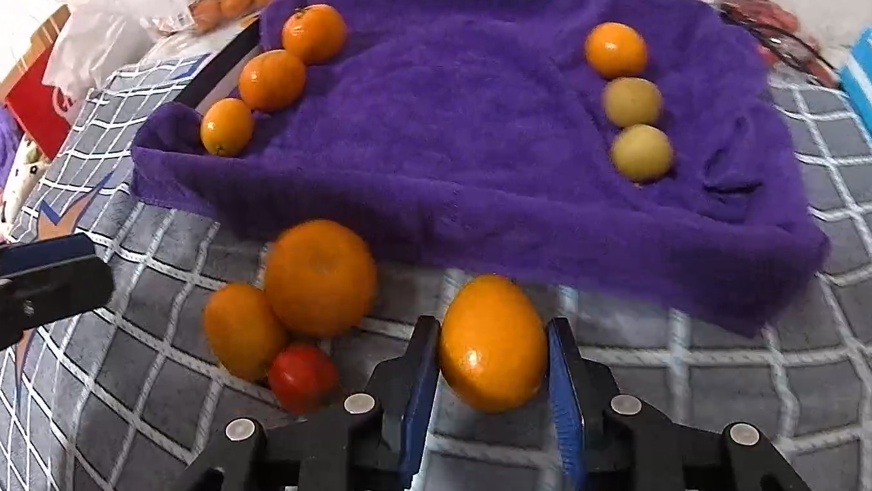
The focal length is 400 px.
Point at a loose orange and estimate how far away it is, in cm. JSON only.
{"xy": [493, 343], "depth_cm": 10.0}
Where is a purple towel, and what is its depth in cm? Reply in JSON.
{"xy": [458, 148], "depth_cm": 18.1}
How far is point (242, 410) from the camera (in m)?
0.116
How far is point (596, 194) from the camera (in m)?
0.161
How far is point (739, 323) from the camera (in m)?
0.123
